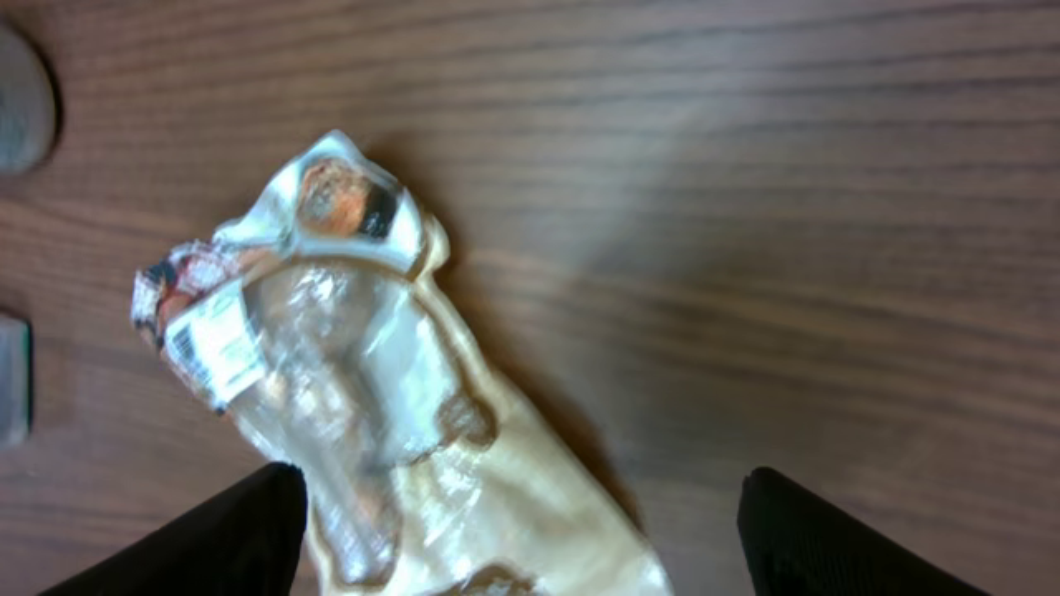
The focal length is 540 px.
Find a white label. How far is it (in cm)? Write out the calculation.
Location: (211, 348)
Endpoints: (194, 305), (254, 382)
Size in pixels = sqrt((254 - 194)^2 + (382 - 305)^2) = 98 px
Real size: about 3.7 cm
Distance from the camera = focal length * real size / size in pixels = 540 * 3.7 / 98 = 20.4 cm
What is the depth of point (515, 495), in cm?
19.4
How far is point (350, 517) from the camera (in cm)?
20.3
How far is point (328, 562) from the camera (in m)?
0.21
